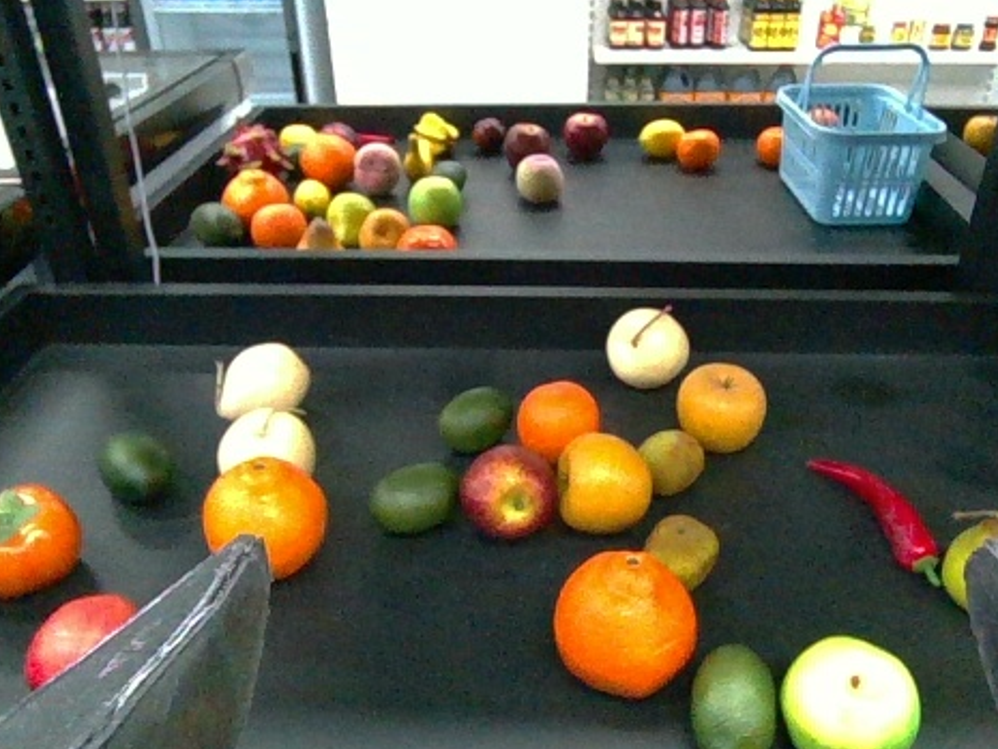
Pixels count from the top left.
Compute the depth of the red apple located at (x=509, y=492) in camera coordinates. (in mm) approximately 713 mm
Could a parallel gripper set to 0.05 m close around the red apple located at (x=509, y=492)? no
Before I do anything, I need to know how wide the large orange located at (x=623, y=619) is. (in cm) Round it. approximately 10 cm
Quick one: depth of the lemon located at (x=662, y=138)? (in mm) approximately 1725 mm
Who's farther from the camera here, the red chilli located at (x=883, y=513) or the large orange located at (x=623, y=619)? the red chilli
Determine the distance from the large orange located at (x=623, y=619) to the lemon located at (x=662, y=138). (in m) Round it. approximately 1.34 m
